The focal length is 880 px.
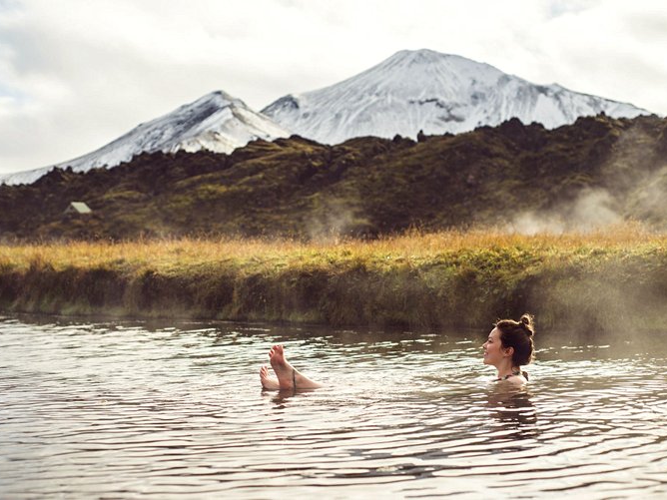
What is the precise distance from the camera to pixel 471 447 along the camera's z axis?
29.7 ft

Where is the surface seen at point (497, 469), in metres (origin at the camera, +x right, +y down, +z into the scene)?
(1.50, 2.01, 8.11)

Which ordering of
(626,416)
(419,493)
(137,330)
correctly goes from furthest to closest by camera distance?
(137,330) → (626,416) → (419,493)

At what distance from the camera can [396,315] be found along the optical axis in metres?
24.2

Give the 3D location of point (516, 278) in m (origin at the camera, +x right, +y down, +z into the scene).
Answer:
(4.89, 0.77, 23.64)

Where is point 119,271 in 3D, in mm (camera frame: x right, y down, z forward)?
(-7508, 771, 30854)

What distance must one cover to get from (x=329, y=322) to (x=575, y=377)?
11492mm

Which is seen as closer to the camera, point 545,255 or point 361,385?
point 361,385

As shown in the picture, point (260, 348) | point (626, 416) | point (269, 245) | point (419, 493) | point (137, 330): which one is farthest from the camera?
point (269, 245)

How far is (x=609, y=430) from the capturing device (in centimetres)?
987

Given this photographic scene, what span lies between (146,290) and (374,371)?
1574 centimetres

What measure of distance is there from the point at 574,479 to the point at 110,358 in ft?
40.0

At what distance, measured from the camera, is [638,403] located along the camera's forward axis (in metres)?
11.7

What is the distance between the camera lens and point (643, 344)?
1854 cm

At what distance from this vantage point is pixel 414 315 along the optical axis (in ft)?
78.4

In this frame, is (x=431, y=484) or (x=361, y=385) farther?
(x=361, y=385)

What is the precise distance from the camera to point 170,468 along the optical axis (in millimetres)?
8320

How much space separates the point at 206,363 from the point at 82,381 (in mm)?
2900

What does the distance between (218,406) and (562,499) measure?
6011mm

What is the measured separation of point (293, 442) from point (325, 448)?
489 mm

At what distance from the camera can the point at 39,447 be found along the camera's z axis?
30.5ft

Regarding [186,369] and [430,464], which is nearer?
[430,464]

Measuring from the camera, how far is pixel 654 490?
741 centimetres
